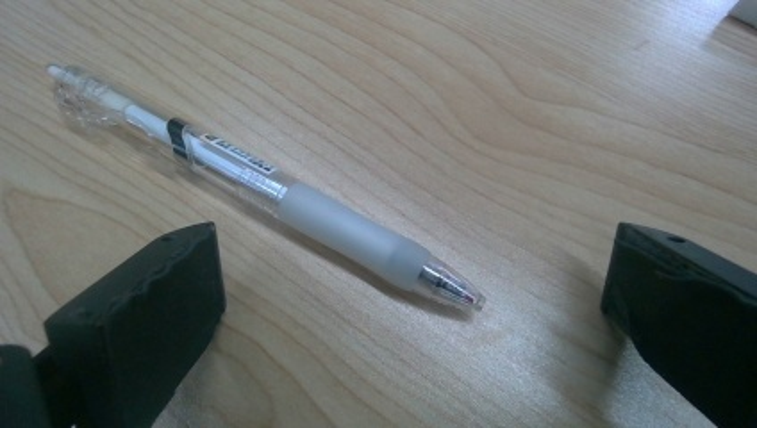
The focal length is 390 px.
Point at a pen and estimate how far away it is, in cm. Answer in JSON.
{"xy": [93, 102], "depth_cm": 11.7}
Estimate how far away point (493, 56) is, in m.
0.14
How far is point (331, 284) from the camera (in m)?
0.10
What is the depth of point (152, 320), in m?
0.06
